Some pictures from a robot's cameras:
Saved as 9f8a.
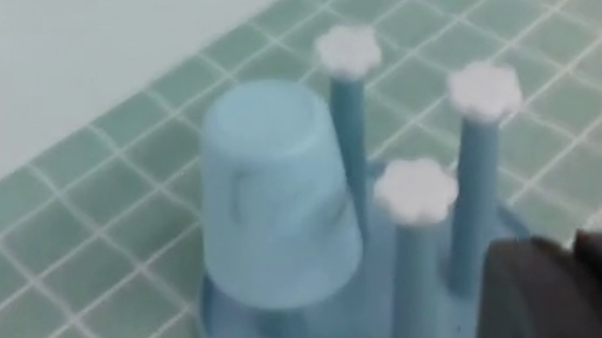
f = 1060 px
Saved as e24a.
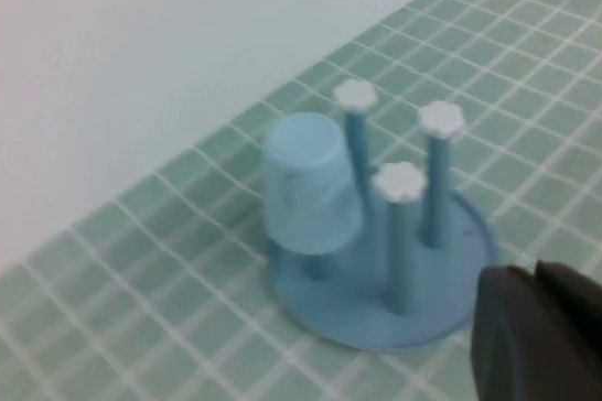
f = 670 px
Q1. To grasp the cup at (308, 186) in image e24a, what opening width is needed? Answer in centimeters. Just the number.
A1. 6.4

